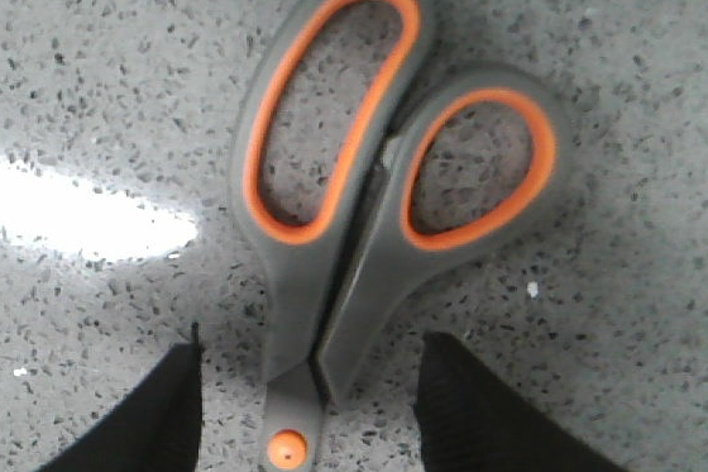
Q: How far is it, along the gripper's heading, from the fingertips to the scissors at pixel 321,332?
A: 1.4 inches.
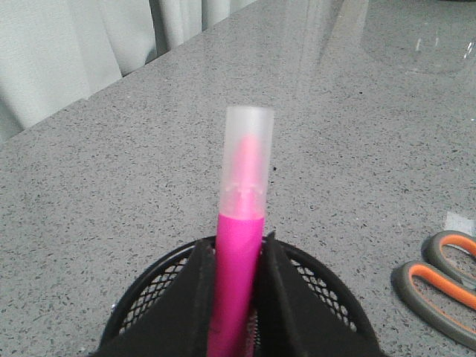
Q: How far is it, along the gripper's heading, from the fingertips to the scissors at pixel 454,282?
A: 3.7 inches.
